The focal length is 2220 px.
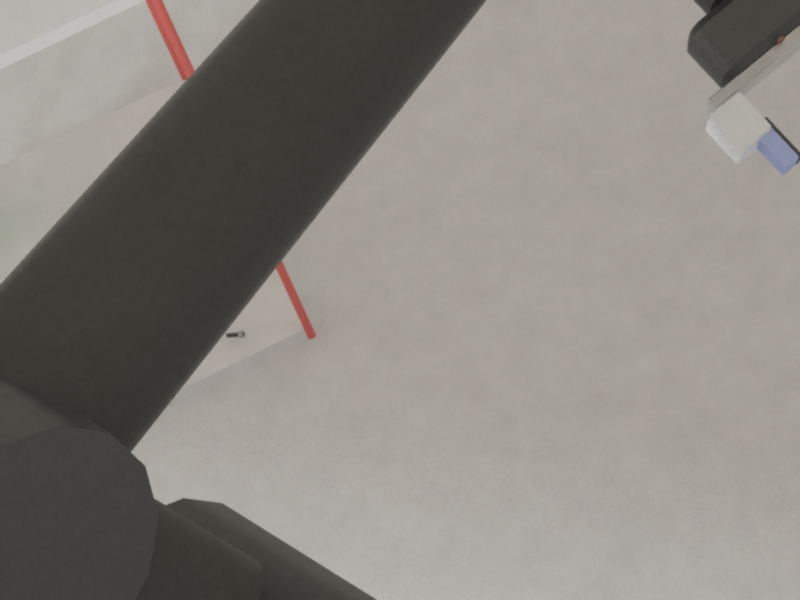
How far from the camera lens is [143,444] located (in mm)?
2741

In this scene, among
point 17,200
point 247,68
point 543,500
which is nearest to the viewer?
point 247,68

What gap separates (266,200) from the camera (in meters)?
0.839

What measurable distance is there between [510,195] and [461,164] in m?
0.110

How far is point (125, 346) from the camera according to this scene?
2.540ft

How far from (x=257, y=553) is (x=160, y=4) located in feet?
5.447

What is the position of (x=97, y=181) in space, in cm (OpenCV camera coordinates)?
(-11.4, -4.5, 83.8)

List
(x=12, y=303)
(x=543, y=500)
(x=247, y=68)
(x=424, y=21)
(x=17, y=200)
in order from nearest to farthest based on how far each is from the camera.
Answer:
(x=12, y=303)
(x=247, y=68)
(x=424, y=21)
(x=543, y=500)
(x=17, y=200)

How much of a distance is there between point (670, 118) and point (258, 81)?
2.074 meters

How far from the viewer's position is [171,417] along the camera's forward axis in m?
2.761

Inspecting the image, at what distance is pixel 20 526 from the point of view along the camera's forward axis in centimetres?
70.8

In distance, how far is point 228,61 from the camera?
875 millimetres

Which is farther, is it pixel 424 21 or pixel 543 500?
pixel 543 500

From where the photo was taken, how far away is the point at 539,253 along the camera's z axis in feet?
9.103

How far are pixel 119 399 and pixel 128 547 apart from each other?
55 millimetres

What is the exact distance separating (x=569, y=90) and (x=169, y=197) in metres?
2.224

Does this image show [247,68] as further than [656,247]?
No

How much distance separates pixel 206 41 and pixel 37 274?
2.618m

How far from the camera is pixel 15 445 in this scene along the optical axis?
2.284 feet

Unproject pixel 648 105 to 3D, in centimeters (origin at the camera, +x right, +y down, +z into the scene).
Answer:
(32.8, -25.7, 292.5)

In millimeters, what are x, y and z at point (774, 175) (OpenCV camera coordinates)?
(464, -154, 2746)

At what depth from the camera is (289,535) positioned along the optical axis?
2.548 metres

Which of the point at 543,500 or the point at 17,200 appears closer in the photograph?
the point at 543,500
